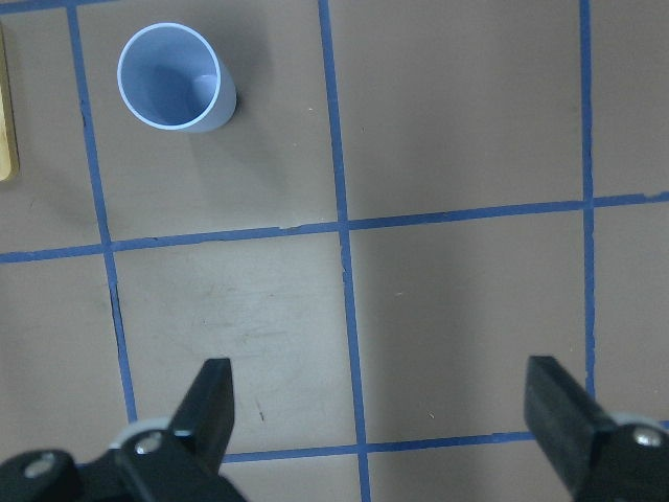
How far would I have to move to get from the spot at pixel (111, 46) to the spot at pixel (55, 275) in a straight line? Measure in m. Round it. A straight line from the spot at pixel (111, 46) to the spot at pixel (55, 275) would be 0.23 meters long.
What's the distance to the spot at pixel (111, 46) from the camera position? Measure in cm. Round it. From the lens, the spot at pixel (111, 46) is about 46 centimeters away.
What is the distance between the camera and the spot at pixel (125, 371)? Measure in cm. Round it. The depth of the spot at pixel (125, 371) is 51 centimeters.
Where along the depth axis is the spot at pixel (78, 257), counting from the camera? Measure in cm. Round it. Relative to the camera, the spot at pixel (78, 257) sits at a depth of 49 centimeters.
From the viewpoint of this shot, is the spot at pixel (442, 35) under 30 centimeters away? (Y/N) N
